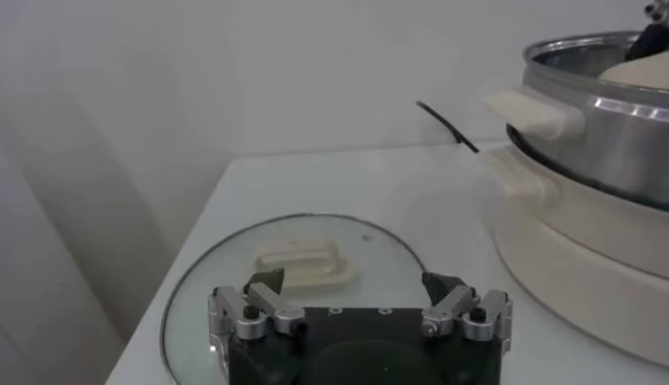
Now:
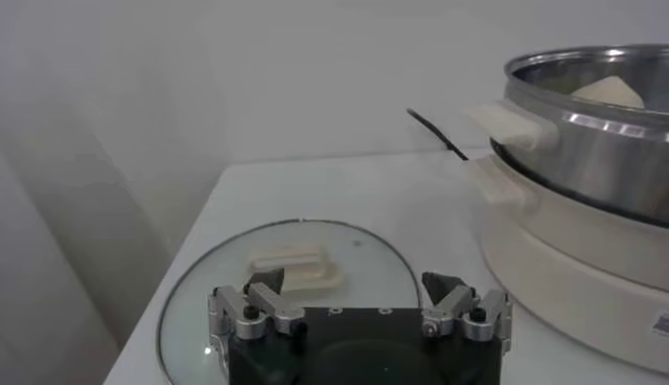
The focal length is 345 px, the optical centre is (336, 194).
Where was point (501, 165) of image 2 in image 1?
[519, 156]
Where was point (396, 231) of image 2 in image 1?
[406, 226]
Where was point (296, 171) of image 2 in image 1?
[302, 164]
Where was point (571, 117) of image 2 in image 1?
[597, 102]
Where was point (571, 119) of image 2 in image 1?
[597, 104]
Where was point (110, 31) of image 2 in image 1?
[112, 22]
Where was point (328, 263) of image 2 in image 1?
[337, 258]
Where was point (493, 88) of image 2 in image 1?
[505, 79]
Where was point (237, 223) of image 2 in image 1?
[243, 217]
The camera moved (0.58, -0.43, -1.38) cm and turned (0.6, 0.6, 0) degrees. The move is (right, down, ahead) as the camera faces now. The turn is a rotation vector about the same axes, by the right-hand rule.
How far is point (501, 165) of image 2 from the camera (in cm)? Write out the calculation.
Match in image 1: (519, 156)
Lens distortion: small
With the camera's turn undone = (519, 156) rotated by (-0.6, -0.6, 0) degrees = (514, 160)
Disparity in x = 514 - 501 = 13 px
Pixels from centre = 514 - 336 = 178 px
Depth = (focal length × move right - pixels from centre × move ahead) / disparity = (345 × 0.58 - 178 × (-1.38)) / 13 = (200.1 - (-245.64)) / 13 = 445.74 / 13 = 34.3 cm
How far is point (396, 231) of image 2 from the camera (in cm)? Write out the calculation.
Match in image 1: (406, 226)
Lens distortion: small
With the camera's turn undone = (406, 226) rotated by (-0.6, -0.6, 0) degrees = (402, 230)
Disparity in x = 402 - 396 = 6 px, too small to triangulate
Estimated depth ≈ 48.1 cm
